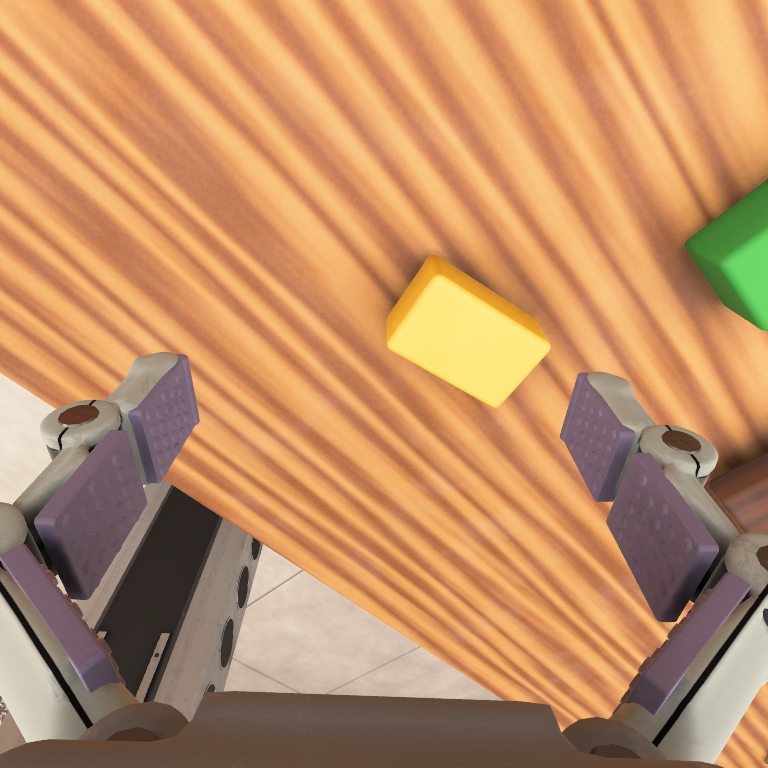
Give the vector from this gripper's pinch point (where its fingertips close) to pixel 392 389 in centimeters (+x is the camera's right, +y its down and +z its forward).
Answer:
(0.6, 0.0, 17.1)

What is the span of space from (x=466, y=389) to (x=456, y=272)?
0.205 feet

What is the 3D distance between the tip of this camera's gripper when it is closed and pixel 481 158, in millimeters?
160

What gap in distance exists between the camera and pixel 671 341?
0.292 m

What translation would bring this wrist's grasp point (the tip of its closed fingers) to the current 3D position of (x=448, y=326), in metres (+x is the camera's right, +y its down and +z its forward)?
(0.033, -0.032, 0.106)

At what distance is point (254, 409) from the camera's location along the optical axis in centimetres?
32.0

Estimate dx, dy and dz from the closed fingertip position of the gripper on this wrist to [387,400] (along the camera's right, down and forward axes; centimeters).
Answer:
(0.3, 0.7, 17.6)

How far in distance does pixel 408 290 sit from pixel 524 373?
7.7 centimetres

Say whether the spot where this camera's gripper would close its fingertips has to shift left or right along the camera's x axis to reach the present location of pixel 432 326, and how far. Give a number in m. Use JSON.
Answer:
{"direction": "right", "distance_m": 0.025}

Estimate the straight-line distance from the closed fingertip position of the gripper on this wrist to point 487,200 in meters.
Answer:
0.157

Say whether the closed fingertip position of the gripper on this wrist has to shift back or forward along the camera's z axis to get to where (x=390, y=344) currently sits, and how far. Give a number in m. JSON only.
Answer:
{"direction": "forward", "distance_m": 0.113}

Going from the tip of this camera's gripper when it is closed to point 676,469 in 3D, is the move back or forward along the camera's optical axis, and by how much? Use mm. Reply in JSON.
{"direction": "back", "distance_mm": 40}

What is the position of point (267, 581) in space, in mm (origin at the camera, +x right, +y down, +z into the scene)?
(-396, 671, 1663)

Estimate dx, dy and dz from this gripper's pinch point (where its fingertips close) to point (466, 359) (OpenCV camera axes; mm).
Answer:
(44, -16, 116)

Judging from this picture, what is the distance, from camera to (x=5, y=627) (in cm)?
7.1

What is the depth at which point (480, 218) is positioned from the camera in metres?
0.256

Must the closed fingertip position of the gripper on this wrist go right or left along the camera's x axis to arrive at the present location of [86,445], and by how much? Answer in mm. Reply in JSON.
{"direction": "left", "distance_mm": 61}

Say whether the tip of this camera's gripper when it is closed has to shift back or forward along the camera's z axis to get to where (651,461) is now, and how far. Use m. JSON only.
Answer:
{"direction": "back", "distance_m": 0.037}

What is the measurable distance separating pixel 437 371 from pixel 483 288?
5.2 centimetres

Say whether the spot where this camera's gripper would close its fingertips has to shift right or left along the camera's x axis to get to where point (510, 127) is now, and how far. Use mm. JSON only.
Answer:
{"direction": "right", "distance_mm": 61}
